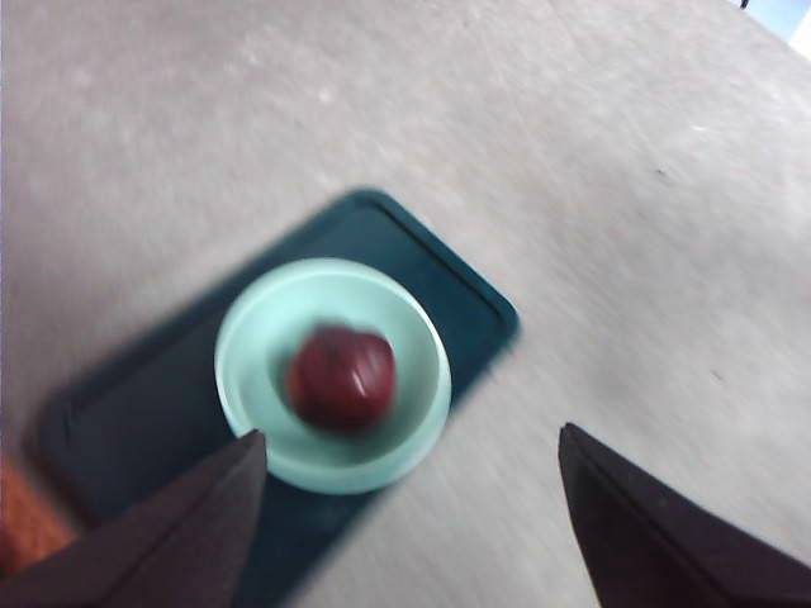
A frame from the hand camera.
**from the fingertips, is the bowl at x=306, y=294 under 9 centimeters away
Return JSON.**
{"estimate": false}

